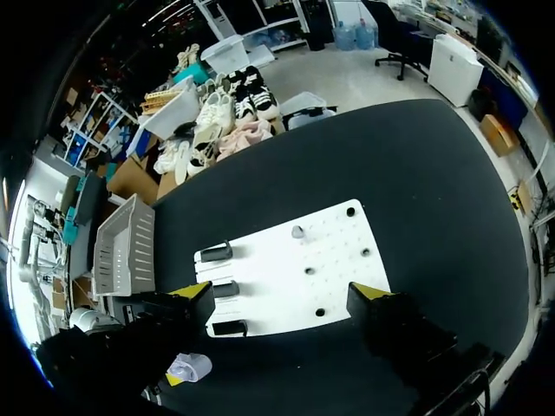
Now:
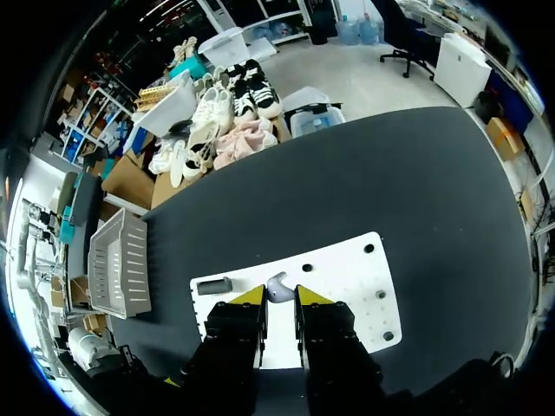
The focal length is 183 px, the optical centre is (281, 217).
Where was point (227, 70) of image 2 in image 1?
[228, 76]
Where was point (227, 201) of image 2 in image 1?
[230, 183]
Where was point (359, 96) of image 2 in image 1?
[355, 99]
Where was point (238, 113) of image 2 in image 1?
[238, 116]
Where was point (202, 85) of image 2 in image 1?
[205, 90]
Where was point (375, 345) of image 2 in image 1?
hidden
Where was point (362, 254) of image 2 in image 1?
[345, 217]
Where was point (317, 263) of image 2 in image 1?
[306, 226]
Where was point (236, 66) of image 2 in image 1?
[237, 72]
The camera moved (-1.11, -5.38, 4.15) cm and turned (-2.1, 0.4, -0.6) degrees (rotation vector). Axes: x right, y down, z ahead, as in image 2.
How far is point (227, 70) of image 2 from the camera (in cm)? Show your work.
Match in image 1: (228, 76)
Lens distortion: too large to triangulate
Depth: about 72.0 cm
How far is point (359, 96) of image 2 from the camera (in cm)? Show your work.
Match in image 1: (355, 99)
Lens distortion: too large to triangulate
Depth: about 119.9 cm
